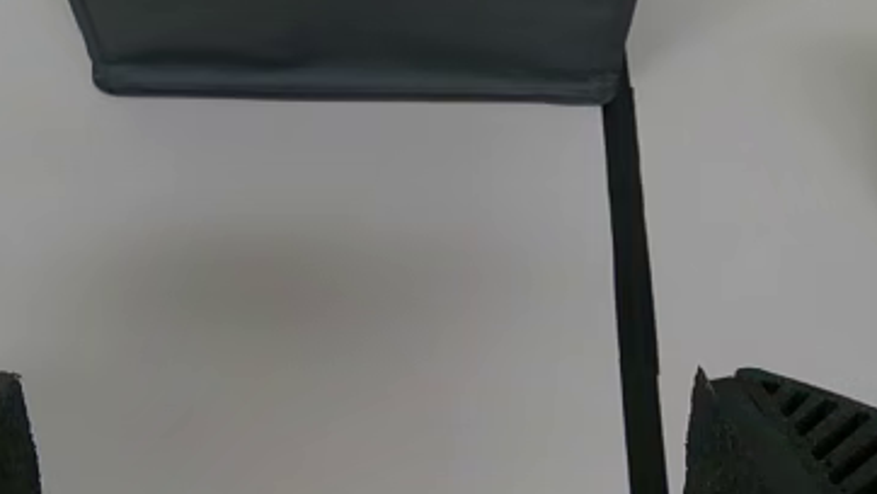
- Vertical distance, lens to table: 0.432 m
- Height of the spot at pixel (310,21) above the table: 0.053 m
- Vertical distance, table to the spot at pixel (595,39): 0.041 m
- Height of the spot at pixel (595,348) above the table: 0.000 m
